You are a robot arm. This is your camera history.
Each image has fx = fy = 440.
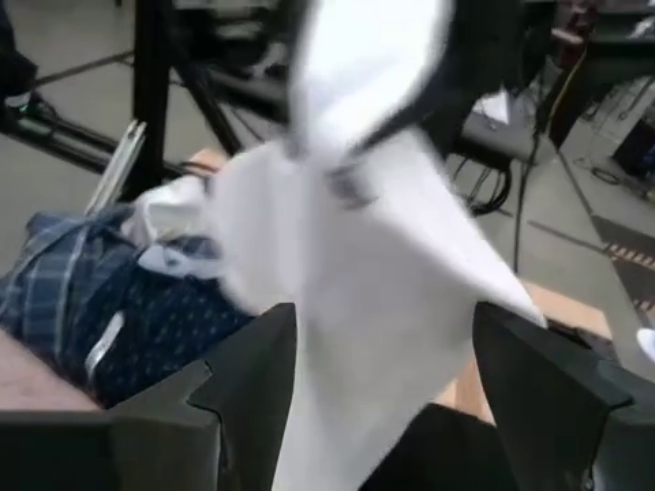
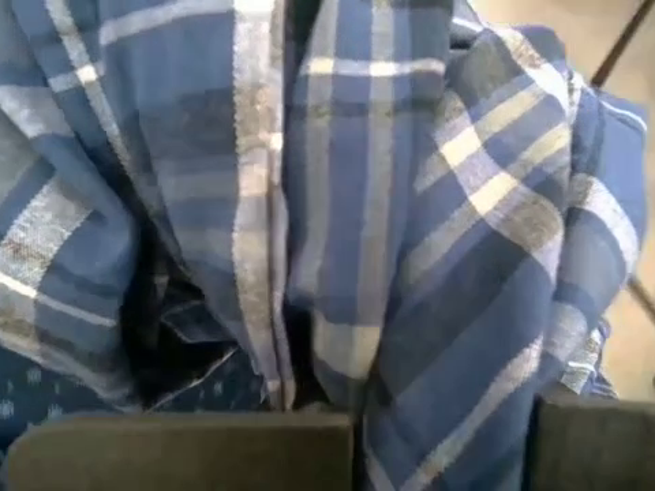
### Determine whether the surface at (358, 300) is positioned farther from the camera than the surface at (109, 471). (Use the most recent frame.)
Yes.

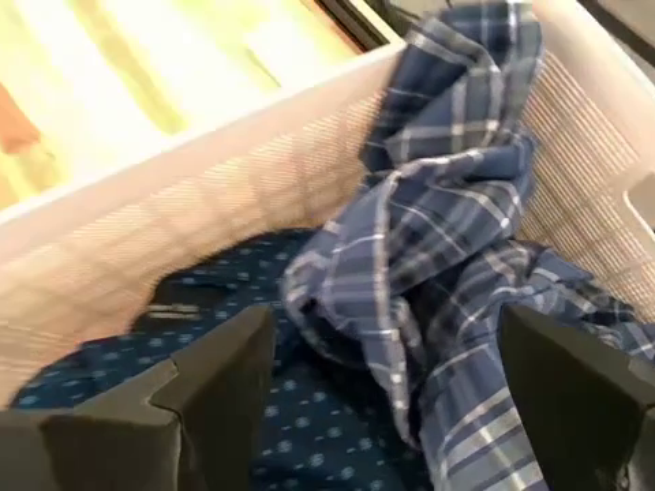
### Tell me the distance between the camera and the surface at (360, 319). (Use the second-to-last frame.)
About 6.7 centimeters.

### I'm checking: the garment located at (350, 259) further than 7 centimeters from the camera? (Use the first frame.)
Yes.

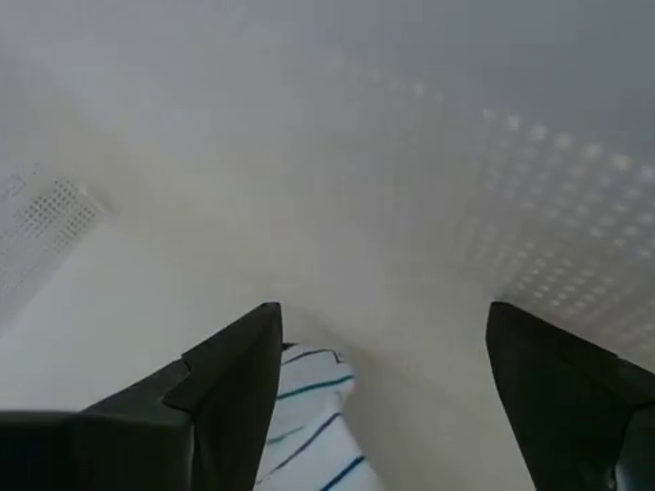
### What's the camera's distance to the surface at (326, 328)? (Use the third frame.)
About 19.8 centimeters.

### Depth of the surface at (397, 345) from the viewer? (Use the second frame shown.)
About 6.7 centimeters.

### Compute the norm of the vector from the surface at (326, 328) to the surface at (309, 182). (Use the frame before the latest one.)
About 10.4 centimeters.

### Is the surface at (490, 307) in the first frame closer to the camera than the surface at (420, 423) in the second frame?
No.

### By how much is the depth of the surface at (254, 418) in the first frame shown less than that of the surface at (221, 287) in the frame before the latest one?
17.6 centimeters.

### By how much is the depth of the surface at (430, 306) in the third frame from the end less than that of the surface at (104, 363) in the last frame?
18.9 centimeters.

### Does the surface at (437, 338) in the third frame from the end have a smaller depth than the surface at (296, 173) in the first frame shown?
Yes.

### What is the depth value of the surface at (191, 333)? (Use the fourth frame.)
About 25.4 centimeters.

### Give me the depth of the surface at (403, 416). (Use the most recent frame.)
About 21.5 centimeters.

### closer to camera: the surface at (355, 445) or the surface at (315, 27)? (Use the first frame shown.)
The surface at (315, 27).

